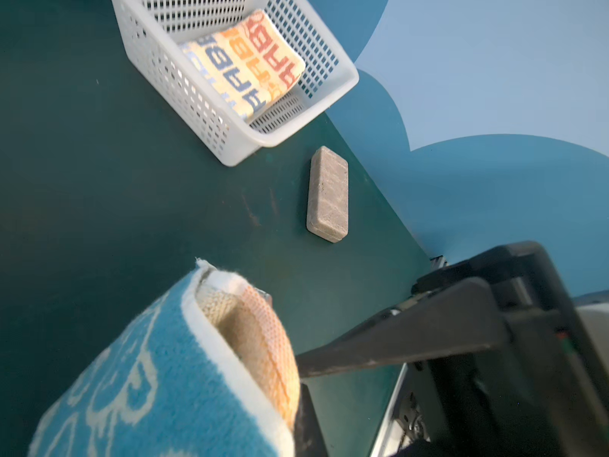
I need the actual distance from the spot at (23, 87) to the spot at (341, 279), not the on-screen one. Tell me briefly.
43.9 centimeters
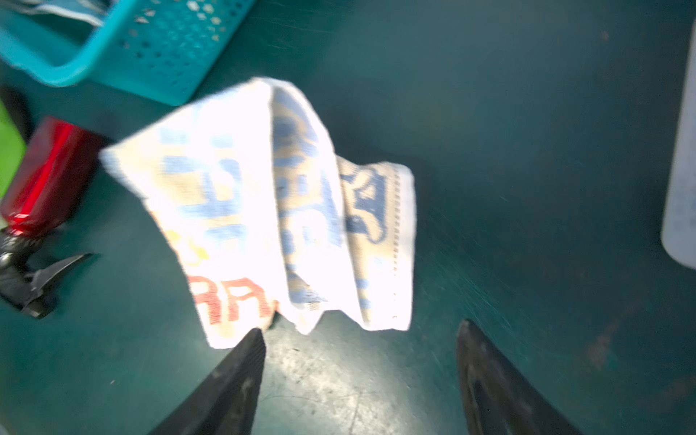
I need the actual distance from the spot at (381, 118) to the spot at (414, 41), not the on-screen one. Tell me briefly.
8.2 centimeters
